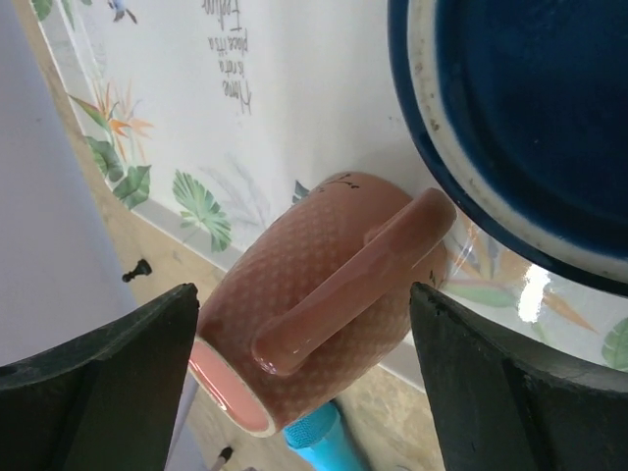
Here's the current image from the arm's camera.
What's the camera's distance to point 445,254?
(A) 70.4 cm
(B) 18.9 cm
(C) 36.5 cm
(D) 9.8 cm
(B) 18.9 cm
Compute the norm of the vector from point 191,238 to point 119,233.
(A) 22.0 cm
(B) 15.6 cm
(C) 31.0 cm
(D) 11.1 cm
(A) 22.0 cm
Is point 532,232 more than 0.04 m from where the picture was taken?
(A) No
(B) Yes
(B) Yes
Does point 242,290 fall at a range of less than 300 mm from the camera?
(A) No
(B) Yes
(B) Yes
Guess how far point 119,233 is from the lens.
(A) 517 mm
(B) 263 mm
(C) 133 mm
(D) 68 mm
(A) 517 mm
